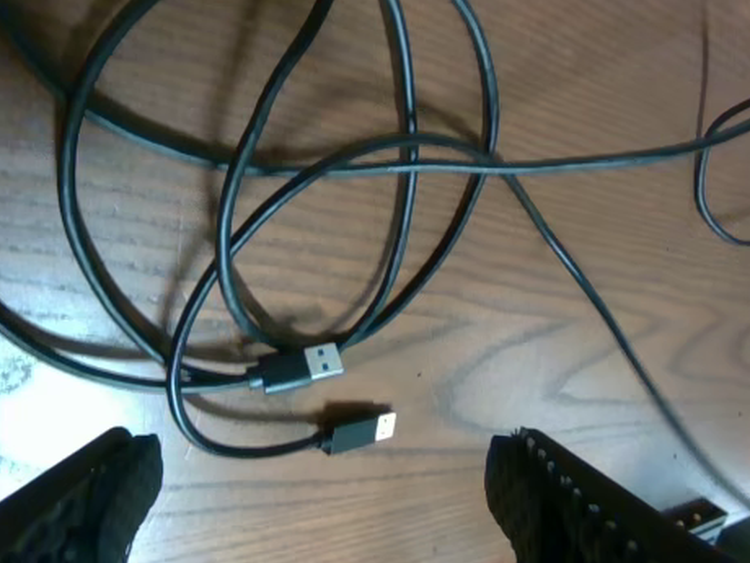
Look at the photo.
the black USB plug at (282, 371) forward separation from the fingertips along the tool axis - 0.086 m
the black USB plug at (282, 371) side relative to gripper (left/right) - left
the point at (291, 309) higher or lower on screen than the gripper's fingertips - higher
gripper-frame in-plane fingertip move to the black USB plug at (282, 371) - 0.015 m to the left; 0.045 m down
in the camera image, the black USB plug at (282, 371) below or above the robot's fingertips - above
